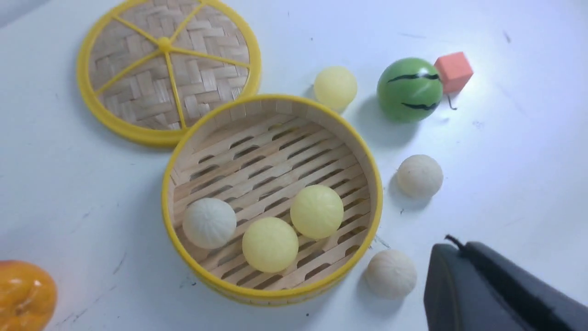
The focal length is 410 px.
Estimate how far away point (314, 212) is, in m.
0.410
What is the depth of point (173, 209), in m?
0.438
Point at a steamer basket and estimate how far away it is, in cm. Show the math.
Position in the image: (165, 202)
Opposite edges: (187, 265), (357, 132)
Span in pixels = √((357 − 187)² + (265 − 132)²) = 216 px
Actual span ≈ 21.8 cm
Depth = focal length × actual span / span in pixels = 410 × 21.8 / 216 = 41.4 cm
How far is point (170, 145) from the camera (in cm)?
48.7
